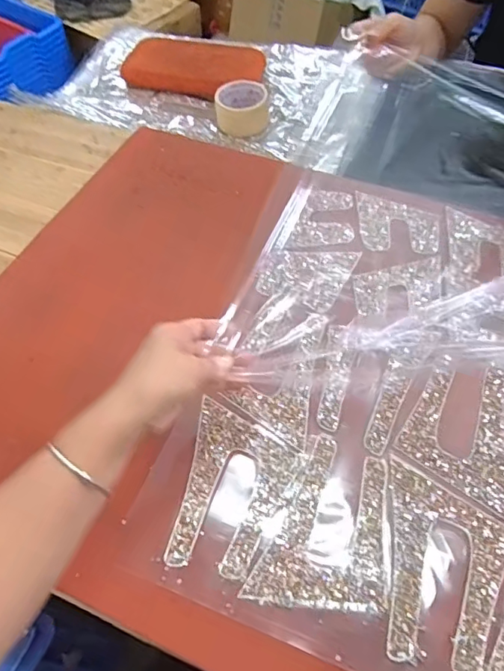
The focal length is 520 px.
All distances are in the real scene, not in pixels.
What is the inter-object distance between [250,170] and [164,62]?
0.42 m

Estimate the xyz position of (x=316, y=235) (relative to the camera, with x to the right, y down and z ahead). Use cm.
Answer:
(8.2, -12.7, 65.7)

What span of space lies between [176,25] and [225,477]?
172.5cm

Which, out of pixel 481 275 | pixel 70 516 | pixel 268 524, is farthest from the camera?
pixel 481 275

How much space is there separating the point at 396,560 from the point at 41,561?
287 mm

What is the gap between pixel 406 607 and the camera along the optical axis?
0.42m

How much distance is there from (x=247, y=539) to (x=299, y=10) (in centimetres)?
161.2

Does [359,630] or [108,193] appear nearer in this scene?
[359,630]

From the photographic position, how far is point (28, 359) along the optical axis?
612 mm

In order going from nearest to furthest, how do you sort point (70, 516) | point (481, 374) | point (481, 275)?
point (70, 516), point (481, 374), point (481, 275)

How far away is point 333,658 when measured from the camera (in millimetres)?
408

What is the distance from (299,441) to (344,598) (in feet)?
0.46

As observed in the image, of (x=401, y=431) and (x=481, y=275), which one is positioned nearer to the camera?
(x=401, y=431)

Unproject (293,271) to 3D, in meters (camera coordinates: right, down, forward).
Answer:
(0.050, -0.077, 0.622)

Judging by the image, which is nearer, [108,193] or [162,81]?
[108,193]

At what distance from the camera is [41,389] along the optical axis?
62.0cm

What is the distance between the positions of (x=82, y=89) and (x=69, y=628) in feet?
3.03

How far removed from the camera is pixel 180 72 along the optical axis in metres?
0.99

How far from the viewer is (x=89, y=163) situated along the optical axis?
0.78 m

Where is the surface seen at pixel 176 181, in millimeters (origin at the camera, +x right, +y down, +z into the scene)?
(-107, -217, 729)

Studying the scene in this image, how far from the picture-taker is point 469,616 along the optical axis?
0.42 metres

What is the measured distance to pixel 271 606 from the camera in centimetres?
42.9

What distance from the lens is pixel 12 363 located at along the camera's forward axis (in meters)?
0.60
